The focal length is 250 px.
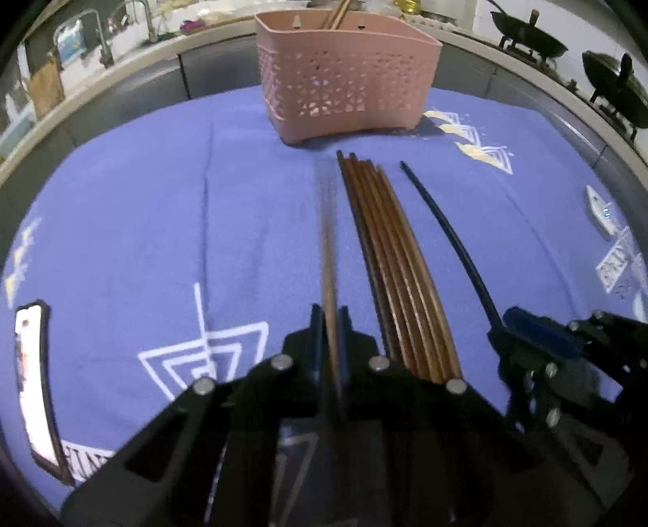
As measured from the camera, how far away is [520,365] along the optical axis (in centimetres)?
9.2

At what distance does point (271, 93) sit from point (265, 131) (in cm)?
4.7

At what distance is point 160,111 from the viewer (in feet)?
0.928

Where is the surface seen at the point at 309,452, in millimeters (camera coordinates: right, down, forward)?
(-9, 94, 93)

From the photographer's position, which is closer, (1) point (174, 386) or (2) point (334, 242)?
(1) point (174, 386)

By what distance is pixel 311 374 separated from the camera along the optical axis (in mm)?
76

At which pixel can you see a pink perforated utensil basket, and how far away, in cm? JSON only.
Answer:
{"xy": [348, 87], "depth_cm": 17.3}

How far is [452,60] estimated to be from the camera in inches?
20.80

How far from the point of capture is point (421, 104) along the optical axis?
212 mm

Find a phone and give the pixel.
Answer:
(35,381)

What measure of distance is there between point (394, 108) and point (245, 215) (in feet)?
0.566

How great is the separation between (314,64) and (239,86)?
584 mm

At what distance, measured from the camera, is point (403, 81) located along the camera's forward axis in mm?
180

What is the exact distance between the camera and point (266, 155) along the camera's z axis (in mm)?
196

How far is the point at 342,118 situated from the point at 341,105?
14 mm

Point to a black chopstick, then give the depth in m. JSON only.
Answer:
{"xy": [449, 234], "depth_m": 0.161}

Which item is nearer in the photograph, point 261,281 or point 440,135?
point 261,281

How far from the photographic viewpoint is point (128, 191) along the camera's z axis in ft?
0.570

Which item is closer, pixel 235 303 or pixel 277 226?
pixel 235 303

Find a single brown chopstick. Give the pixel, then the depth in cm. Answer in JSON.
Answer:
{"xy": [329, 243], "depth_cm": 15.2}

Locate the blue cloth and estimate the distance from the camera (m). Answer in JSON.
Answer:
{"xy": [142, 211], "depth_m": 0.161}

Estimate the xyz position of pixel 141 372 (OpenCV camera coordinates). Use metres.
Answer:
(-0.108, 0.067, 0.103)
